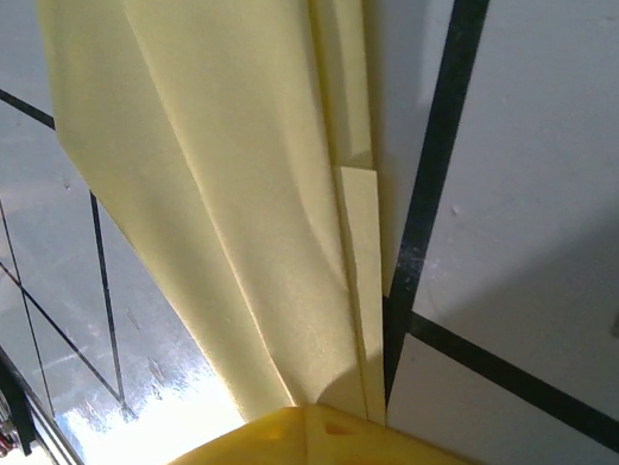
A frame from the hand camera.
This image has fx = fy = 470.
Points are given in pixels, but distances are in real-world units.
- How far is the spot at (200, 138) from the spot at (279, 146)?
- ~1.9cm
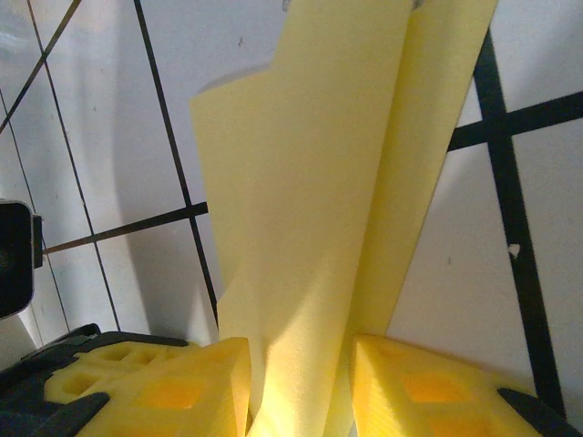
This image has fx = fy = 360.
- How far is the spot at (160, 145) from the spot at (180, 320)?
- ~7.2cm
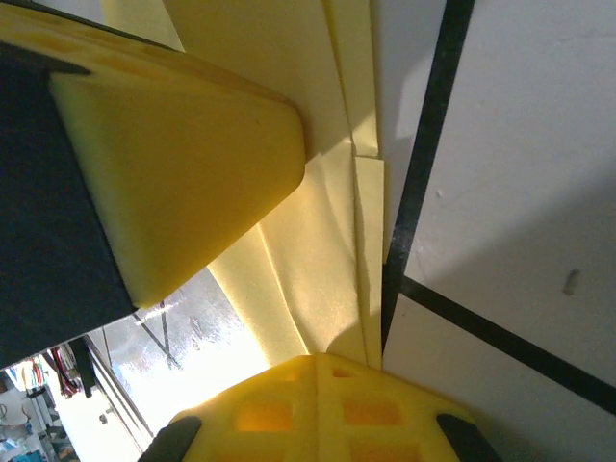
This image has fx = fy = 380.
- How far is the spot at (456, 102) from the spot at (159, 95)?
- ~4.0cm
